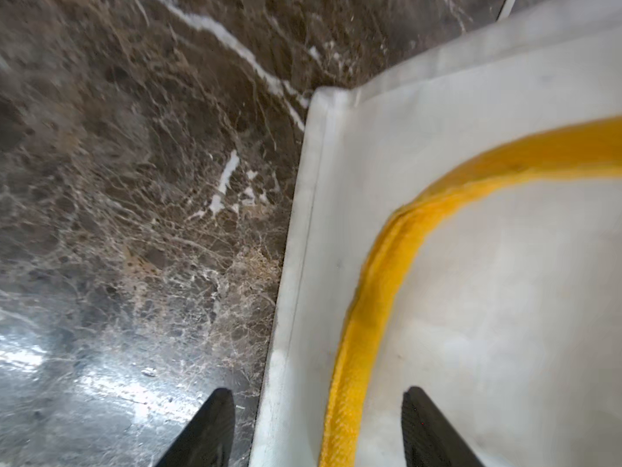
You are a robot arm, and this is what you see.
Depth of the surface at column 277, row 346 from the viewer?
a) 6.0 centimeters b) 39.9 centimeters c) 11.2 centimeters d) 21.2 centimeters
d
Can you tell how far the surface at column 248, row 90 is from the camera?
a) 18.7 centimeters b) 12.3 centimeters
a
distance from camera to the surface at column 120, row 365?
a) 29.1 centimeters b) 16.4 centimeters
b
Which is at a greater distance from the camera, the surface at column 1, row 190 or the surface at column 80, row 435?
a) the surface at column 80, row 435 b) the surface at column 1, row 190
a
